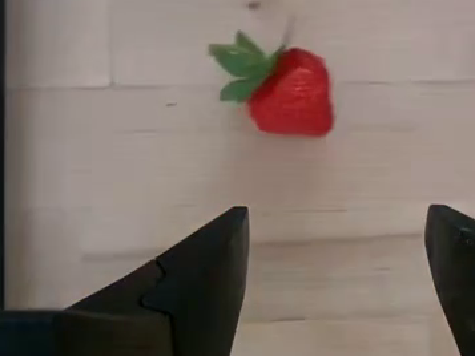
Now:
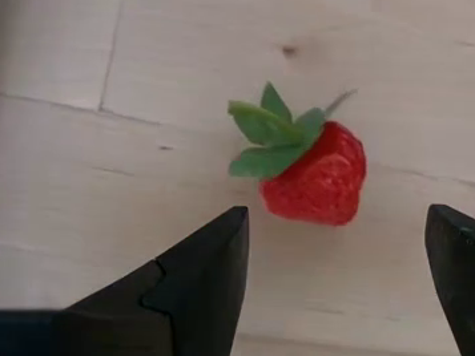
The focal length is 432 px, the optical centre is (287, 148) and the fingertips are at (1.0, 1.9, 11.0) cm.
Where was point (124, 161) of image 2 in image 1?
[140, 121]
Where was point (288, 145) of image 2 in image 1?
[263, 73]
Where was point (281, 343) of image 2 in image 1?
[297, 245]
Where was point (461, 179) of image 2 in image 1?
[417, 81]
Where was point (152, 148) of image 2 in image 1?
[160, 106]
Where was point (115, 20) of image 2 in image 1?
[108, 11]
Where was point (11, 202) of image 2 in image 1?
[58, 172]
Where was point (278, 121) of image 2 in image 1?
[252, 56]
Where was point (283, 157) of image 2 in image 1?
[259, 79]
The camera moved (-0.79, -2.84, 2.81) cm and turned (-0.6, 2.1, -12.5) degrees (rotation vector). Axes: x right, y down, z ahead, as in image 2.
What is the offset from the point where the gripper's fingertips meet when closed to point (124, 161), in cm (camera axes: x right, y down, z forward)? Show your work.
Same point in image 1: (140, 121)
Lens distortion: small
Corrected for the turn = (140, 121) rotated by (0.6, -2.1, 12.5) degrees = (132, 83)
Shift in y = 83 - 161 = -78 px
Pixels from centre = 83 - 148 = -65 px
Depth = (focal length × move down - pixels from centre × move ahead) / shift = (432 × (-2.84) - (-65) × 2.81) / (-78) = (-1226.88 - (-182.65)) / (-78) = -1044.23 / (-78) = 13.4 cm
Right of the camera = (x - centre x) × depth / focal length = (124 - 287) × 13.4 / 432 = -5.1 cm
Down from the camera = (y - centre y) × depth / focal length = (161 - 148) × 13.4 / 432 = 0.4 cm
Offset = (right, down, depth) - fingertips = (-5.1, 0.4, 13.4) - (1.0, 1.9, 11.0) = (-6.1, -1.5, 2.4) cm
Is that point where the fingertips would close? no
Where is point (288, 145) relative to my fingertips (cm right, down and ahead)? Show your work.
Same point in image 1: (263, 73)
Lens distortion: small
Corrected for the turn = (263, 73) rotated by (0.6, -2.1, 12.5) degrees = (265, 63)
Shift in y = 63 - 145 = -82 px
Pixels from centre = 63 - 148 = -85 px
Depth = (focal length × move down - pixels from centre × move ahead) / shift = (432 × (-2.84) - (-85) × 2.81) / (-82) = (-1226.88 - (-238.85)) / (-82) = -988.03 / (-82) = 12.0 cm
Right of the camera = (x - centre x) × depth / focal length = (288 - 287) × 12.0 / 432 = 0.0 cm
Down from the camera = (y - centre y) × depth / focal length = (145 - 148) × 12.0 / 432 = -0.1 cm
Offset = (right, down, depth) - fingertips = (0.0, -0.1, 12.0) - (1.0, 1.9, 11.0) = (-1.0, -2.0, 1.0) cm
Is that point where the fingertips would close? no
